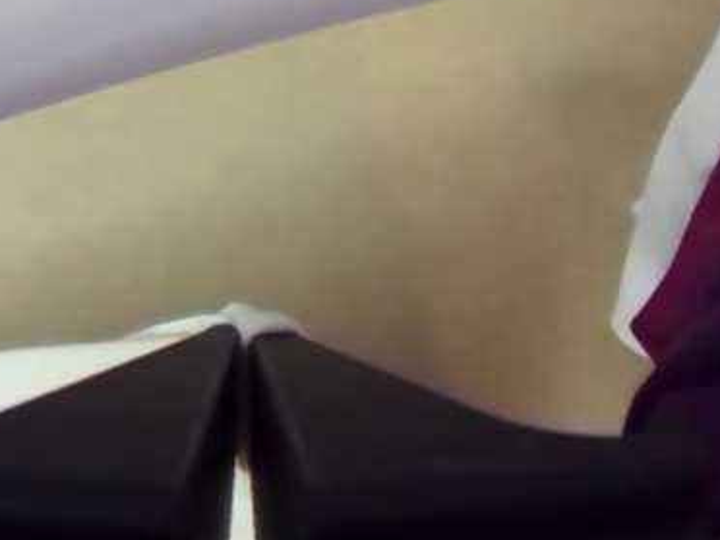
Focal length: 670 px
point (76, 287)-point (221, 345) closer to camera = Point (221, 345).
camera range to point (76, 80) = 11.9 inches.
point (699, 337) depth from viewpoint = 3.6 inches.
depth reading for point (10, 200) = 8.8 inches.
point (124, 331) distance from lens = 8.1 inches.
